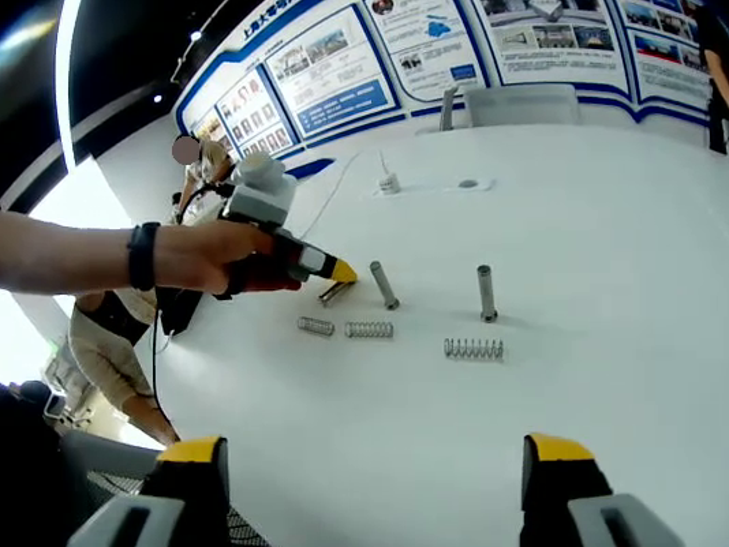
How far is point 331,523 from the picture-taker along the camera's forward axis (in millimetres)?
148

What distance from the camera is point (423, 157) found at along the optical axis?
0.754 metres

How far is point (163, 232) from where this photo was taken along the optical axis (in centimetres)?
21.6

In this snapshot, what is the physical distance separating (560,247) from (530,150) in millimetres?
428

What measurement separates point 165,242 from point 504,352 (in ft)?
1.025

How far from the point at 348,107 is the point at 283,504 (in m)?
2.721

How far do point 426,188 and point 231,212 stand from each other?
0.402 m

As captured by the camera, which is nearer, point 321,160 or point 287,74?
point 287,74

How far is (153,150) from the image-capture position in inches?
138.56

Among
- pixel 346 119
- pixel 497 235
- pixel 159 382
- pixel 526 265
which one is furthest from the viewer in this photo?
pixel 346 119

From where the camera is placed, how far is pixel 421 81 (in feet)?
5.989

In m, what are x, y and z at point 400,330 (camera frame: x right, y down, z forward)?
(0.036, 0.057, 0.282)

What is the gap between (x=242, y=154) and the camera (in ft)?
11.299

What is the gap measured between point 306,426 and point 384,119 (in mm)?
2490

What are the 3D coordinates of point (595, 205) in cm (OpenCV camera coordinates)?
(34.2, -11.5, 31.9)

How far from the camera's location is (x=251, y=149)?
3279 millimetres

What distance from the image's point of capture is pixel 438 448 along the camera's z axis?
6.78 inches

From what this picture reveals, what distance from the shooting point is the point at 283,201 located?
287 millimetres

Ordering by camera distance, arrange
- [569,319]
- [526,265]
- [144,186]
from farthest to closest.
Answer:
[144,186] > [526,265] > [569,319]

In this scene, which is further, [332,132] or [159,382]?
[332,132]

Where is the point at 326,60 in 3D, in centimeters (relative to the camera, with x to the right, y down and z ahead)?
(-34.9, -190.5, 202.3)

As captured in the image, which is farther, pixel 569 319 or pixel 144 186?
pixel 144 186

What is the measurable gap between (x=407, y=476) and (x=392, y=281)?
23.0 centimetres
